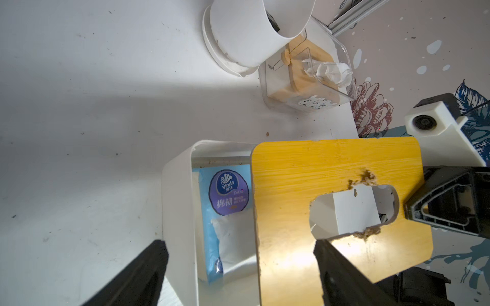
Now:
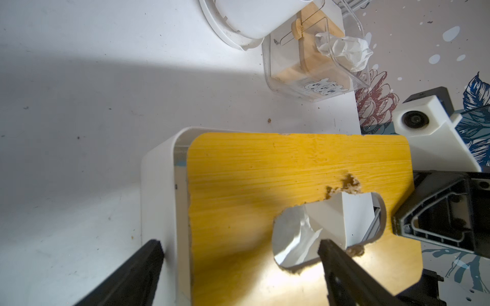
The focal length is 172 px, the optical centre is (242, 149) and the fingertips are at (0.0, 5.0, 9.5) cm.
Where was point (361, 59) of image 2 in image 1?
[341, 79]
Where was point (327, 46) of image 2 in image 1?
[312, 69]
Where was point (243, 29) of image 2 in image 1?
[240, 61]
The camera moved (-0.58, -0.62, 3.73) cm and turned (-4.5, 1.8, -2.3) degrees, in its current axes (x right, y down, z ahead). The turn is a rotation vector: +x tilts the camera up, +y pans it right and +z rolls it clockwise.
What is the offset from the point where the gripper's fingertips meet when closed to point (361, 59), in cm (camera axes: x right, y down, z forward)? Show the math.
In image 1: (341, 79)
Lens distortion: small
Corrected for the turn = (341, 79) rotated by (4.5, -1.8, 2.3) degrees = (340, 68)
Disparity in x = 340 - 361 = -21 px
Pixels from centre = 340 - 242 = 98 px
Depth = (focal length * move right - pixels from centre * move ahead) / disparity = (172 * (-0.58) - 98 * 3.73) / (-21) = (-99.76 - 365.54) / (-21) = -465.3 / (-21) = 22.2 cm
Right of the camera ≈ 15.5 cm
Down from the camera ≈ -10.9 cm
From the fingertips = (right, down, depth) - fingertips = (15.5, -10.9, 22.2) - (0.0, 5.0, 9.5) = (15.5, -15.9, 12.7) cm
Would closing now pinch that exact spot? no
